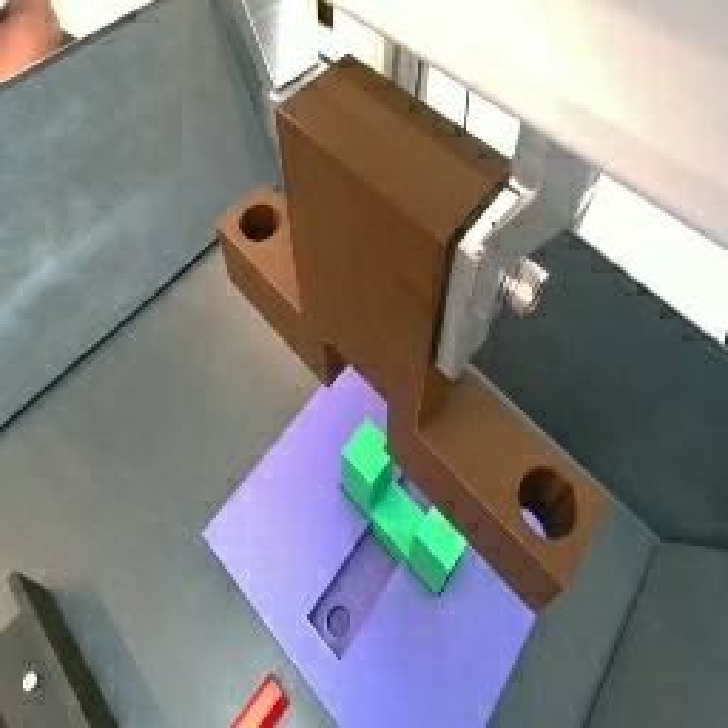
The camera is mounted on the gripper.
Find the depth of pixel (419, 416).
[A] 386mm
[B] 153mm
[C] 243mm
[D] 96mm
B
Is it the case that pixel (476, 538) is closer to the camera than pixel (547, 681)?
[A] No
[B] Yes
B
Give an estimate of the distance between pixel (419, 416) and pixel (547, 609).
[A] 213mm
[B] 477mm
[C] 715mm
[D] 318mm
D
